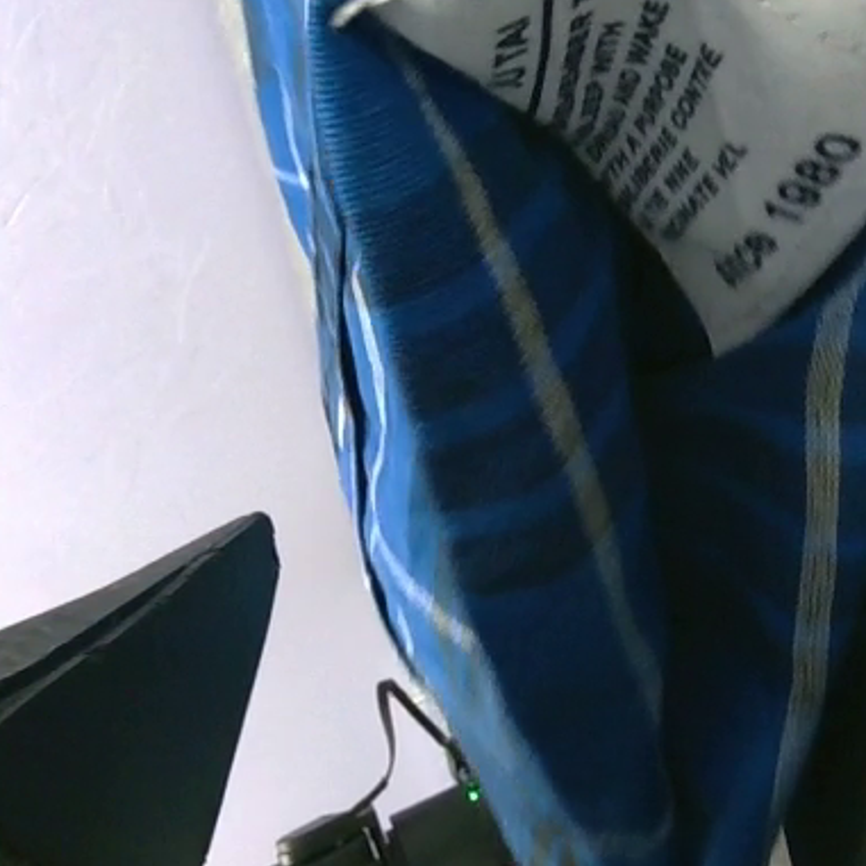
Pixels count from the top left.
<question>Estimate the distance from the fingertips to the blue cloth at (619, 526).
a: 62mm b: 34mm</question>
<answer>a</answer>
